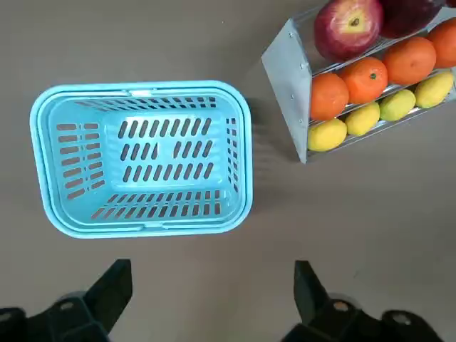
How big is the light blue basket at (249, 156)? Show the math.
Physical span: about 32.3 cm
Edge pixels: (35, 163), (252, 156)
Span in pixels = sqrt((252 - 35)^2 + (163 - 156)^2) = 217 px
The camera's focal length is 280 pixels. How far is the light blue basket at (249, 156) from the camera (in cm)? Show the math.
Distance from the camera = focal length * physical span / span in pixels = 280 * 32.3 / 217 = 41.7 cm
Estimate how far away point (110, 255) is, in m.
0.63
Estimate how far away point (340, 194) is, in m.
0.63
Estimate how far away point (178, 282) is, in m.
0.65
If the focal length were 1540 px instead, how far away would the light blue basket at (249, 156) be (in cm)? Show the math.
Distance from the camera = focal length * physical span / span in pixels = 1540 * 32.3 / 217 = 229.2 cm
